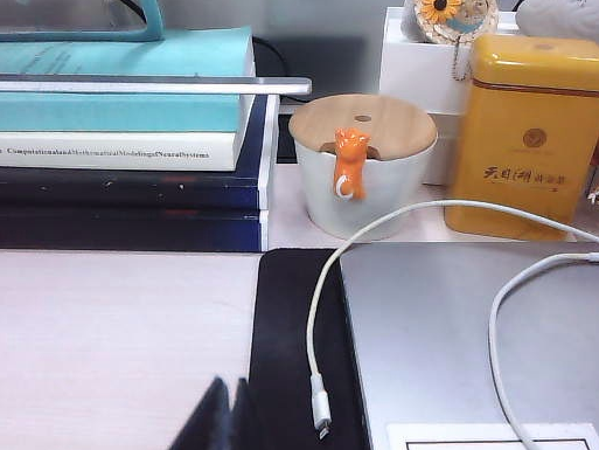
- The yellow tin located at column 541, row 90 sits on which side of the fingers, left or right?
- Right
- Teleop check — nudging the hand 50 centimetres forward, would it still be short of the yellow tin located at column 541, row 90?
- No
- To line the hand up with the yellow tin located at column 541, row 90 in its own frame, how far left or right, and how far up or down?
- Right 16.7 centimetres, down 4.6 centimetres
